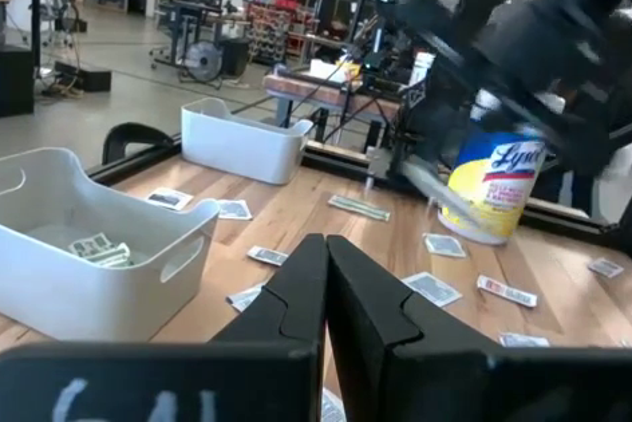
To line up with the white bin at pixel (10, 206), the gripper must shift left.
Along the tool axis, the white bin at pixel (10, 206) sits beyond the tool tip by 26 cm.
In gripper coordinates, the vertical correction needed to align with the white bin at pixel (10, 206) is 9 cm down.
